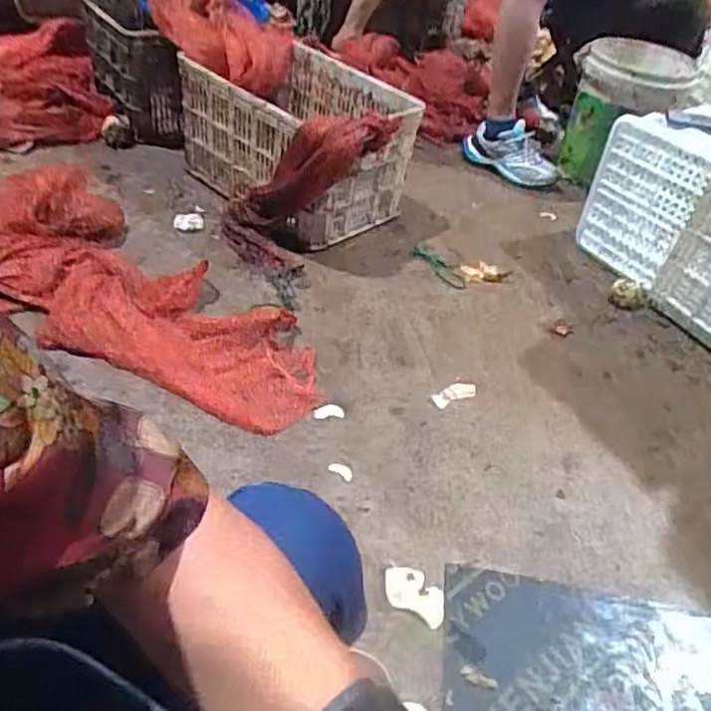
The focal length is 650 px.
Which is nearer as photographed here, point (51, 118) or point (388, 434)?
point (388, 434)

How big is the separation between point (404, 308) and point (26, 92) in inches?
50.25

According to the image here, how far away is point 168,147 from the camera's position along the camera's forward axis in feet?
5.480

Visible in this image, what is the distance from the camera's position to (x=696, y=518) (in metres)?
1.036

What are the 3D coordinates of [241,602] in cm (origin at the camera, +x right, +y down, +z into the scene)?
(-5.5, 12.0, 31.4)

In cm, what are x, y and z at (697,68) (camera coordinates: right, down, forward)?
(90.4, -75.9, 170.8)

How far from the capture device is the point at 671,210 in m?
1.351

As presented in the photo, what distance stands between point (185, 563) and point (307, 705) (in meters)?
0.088

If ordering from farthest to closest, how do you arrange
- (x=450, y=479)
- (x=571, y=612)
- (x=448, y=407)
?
(x=448, y=407), (x=450, y=479), (x=571, y=612)

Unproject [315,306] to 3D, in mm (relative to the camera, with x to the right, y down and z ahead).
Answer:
(-81, -99, 1304)

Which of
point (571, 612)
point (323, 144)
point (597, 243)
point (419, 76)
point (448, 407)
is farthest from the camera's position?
point (419, 76)

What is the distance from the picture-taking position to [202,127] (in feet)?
5.065

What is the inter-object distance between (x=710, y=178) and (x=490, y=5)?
65.81 inches

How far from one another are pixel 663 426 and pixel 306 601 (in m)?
1.011

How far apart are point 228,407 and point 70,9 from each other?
1404 mm

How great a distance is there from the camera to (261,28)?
5.962 feet

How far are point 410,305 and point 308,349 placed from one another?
26.9cm

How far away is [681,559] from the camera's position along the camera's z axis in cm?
97.8

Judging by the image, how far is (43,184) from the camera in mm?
1343

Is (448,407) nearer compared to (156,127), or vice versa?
(448,407)

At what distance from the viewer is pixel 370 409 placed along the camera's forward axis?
1122 millimetres

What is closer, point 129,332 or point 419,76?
point 129,332

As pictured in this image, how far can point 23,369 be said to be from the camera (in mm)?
245
